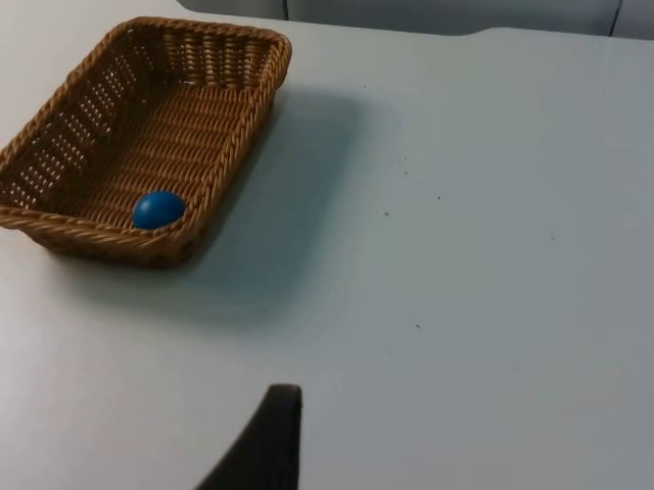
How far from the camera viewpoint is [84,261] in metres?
0.500

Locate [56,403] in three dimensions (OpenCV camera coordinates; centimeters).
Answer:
(-17.8, 9.4, 41.7)

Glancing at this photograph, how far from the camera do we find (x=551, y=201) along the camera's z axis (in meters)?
0.524

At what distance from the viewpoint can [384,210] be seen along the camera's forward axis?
1.722ft

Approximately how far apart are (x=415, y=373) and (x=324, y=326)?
73 mm

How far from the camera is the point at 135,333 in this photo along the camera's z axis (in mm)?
452

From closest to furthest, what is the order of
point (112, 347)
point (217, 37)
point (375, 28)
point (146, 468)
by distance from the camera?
1. point (146, 468)
2. point (112, 347)
3. point (217, 37)
4. point (375, 28)

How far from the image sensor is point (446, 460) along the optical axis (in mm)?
378

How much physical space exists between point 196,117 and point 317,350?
30.2cm

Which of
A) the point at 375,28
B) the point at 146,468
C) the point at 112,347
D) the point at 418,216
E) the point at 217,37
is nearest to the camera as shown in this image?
the point at 146,468

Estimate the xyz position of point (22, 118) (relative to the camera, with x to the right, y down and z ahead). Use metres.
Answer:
(-0.299, -0.142, 0.621)

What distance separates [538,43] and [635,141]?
7.25 inches

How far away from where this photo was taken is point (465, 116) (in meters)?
0.608

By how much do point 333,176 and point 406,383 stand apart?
219 millimetres

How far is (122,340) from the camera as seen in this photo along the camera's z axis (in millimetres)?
448

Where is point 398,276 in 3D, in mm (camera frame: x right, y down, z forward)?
(55, 10, 477)

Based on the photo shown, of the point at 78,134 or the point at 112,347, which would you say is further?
the point at 78,134

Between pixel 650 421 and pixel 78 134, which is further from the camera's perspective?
pixel 78 134

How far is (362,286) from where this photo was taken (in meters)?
0.471

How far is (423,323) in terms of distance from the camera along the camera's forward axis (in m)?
0.446

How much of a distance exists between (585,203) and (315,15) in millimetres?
451

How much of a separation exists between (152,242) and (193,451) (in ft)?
0.490

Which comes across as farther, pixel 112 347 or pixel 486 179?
pixel 486 179
